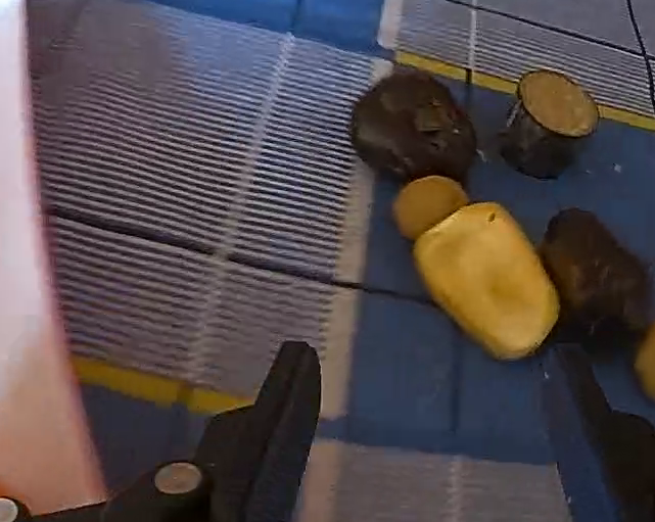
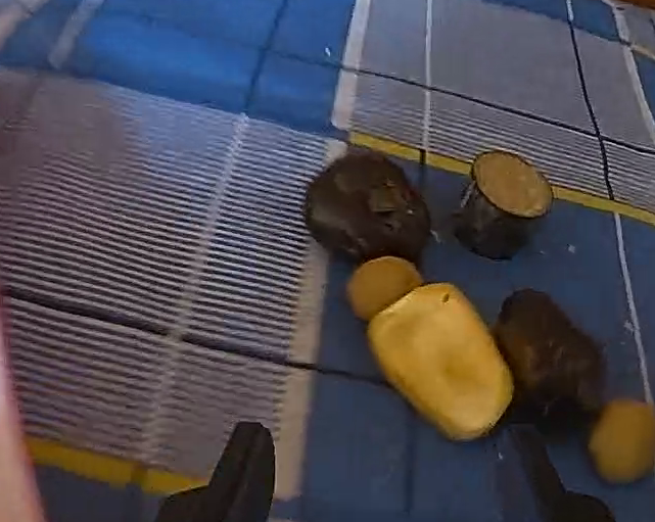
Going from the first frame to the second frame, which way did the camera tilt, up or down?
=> up
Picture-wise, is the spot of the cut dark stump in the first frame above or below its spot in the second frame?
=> above
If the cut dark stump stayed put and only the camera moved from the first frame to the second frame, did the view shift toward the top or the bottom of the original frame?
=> the top
